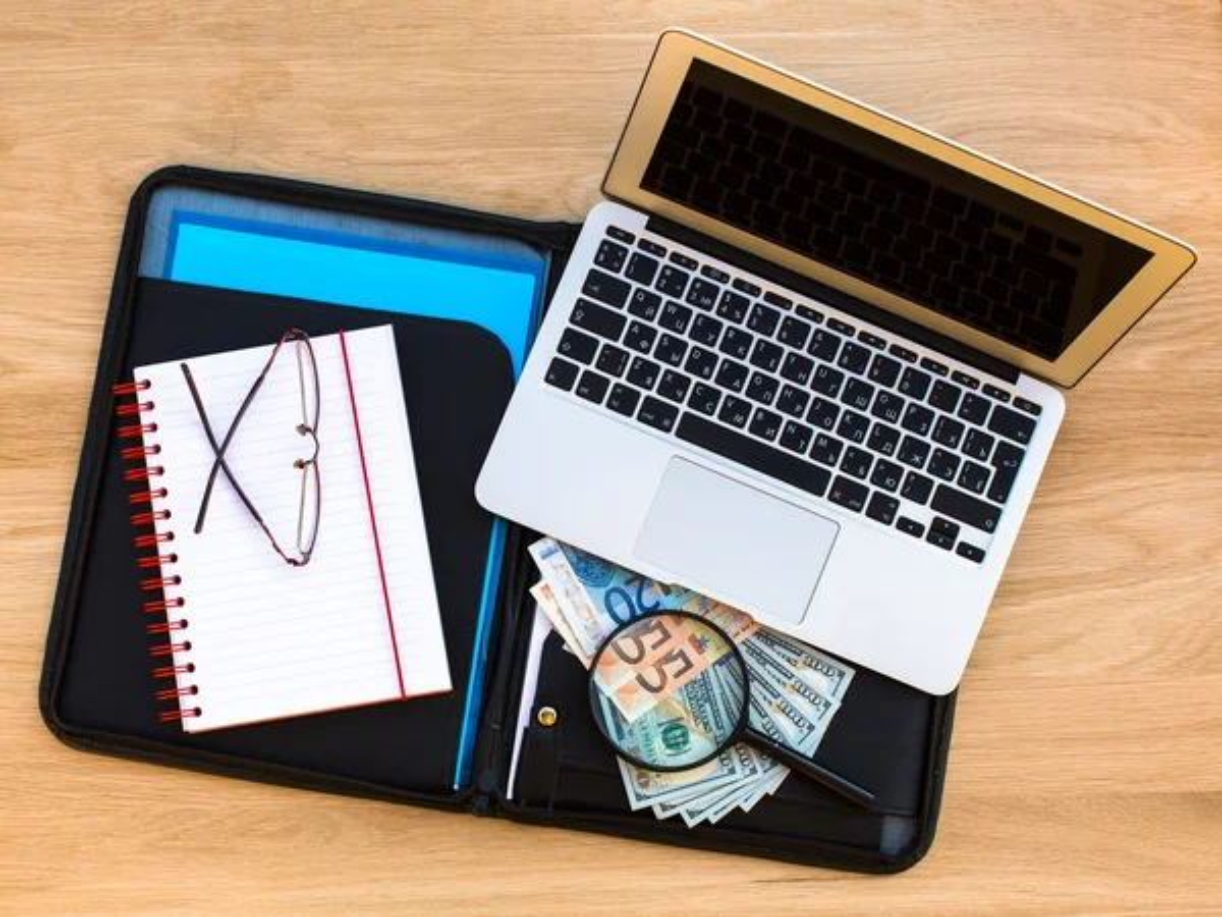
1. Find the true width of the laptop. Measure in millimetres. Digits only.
352
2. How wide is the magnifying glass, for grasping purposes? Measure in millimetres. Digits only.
90
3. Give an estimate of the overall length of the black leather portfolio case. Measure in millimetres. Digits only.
532
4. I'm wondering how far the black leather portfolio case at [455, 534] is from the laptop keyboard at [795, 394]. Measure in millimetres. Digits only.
211
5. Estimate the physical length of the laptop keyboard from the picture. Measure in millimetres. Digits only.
271
